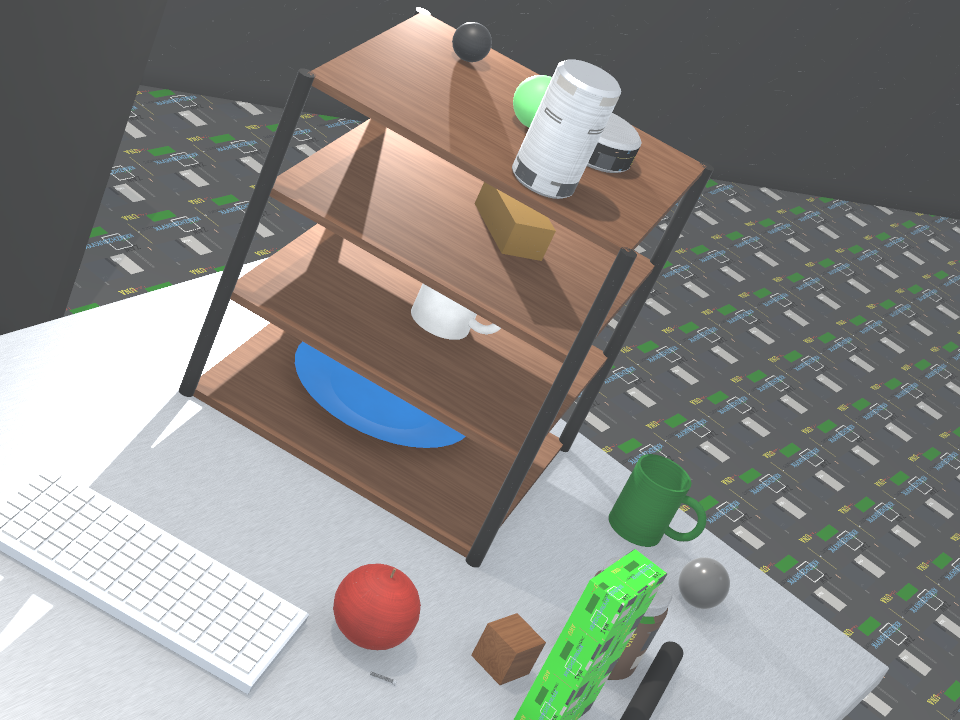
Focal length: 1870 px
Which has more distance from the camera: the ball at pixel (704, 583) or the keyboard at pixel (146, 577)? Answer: The ball.
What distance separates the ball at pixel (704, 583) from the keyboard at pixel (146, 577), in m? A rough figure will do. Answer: ~0.6 m.
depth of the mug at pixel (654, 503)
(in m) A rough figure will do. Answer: ~2.1 m.
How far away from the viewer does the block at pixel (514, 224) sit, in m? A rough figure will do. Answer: ~2.0 m.
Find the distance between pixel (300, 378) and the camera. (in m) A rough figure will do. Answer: ~2.1 m.
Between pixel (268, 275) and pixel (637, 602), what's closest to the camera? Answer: Pixel (637, 602).
